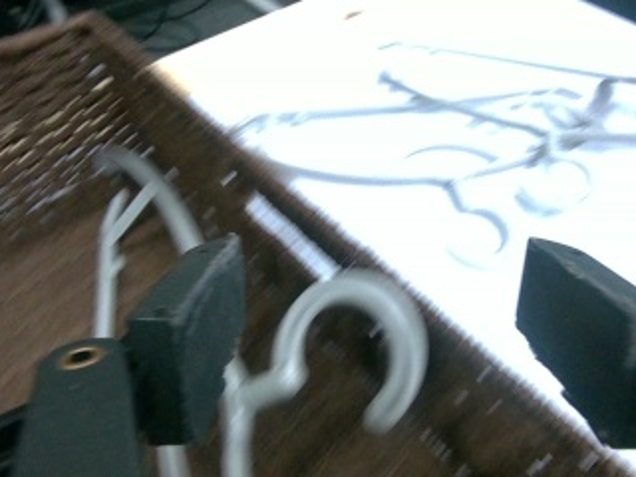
**please estimate depth for point [380, 307]
Answer in a sentence.**
Point [380, 307] has a depth from the camera of 6.8 in.

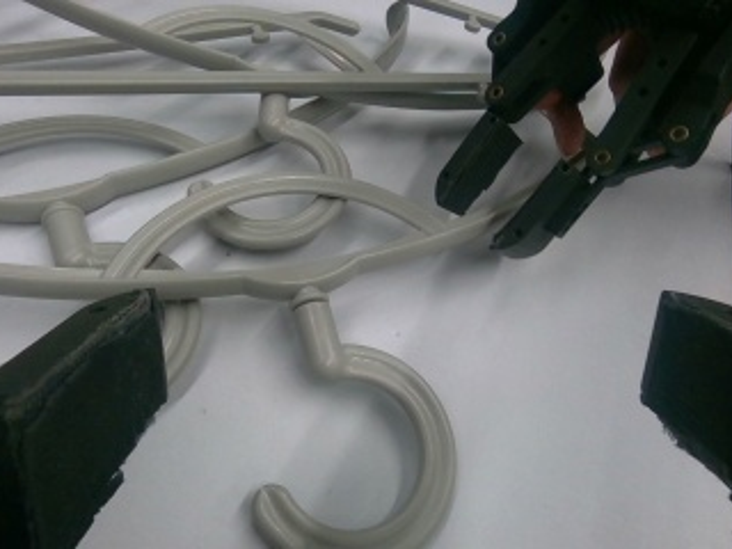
**please estimate depth for point [470, 524]
Answer in a sentence.**
Point [470, 524] has a depth from the camera of 5.9 in.

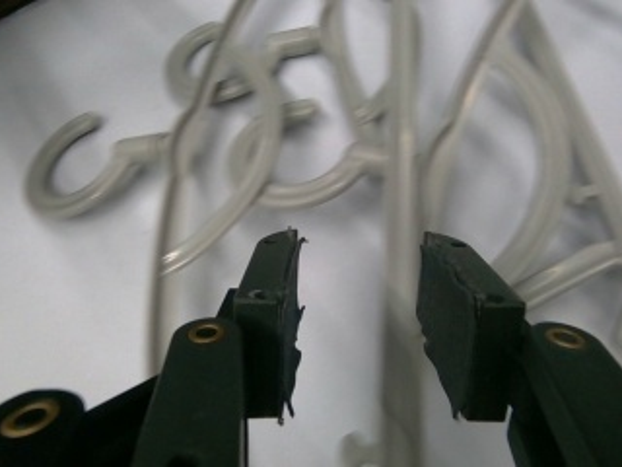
**please estimate depth for point [154, 55]
Answer in a sentence.**
Point [154, 55] has a depth from the camera of 9.5 in.

